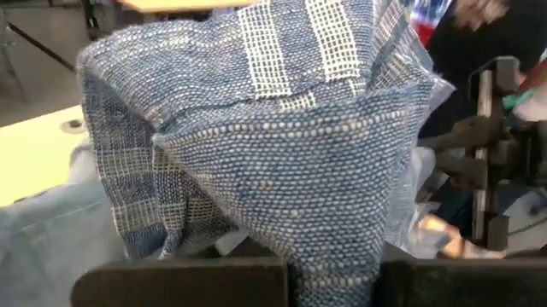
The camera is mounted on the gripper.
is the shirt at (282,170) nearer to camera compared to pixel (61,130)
yes
